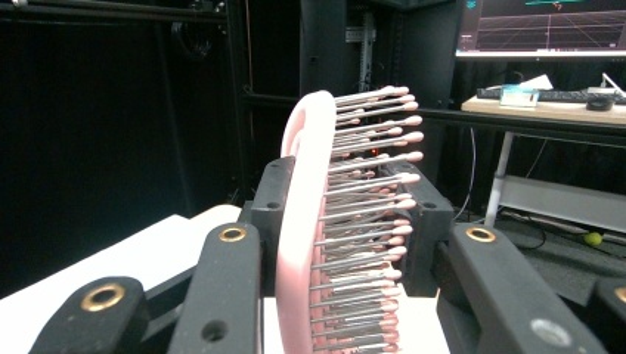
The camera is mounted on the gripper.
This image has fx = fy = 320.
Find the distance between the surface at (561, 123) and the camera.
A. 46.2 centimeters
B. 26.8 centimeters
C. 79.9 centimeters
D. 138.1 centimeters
C
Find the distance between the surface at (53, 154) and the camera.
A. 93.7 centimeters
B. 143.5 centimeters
A
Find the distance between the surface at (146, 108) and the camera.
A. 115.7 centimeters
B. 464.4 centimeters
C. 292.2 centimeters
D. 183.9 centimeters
A
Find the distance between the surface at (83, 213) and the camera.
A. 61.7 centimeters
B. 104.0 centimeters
B
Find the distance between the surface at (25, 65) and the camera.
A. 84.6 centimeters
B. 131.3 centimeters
A
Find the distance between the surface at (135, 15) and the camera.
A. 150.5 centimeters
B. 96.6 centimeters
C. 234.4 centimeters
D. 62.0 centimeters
B
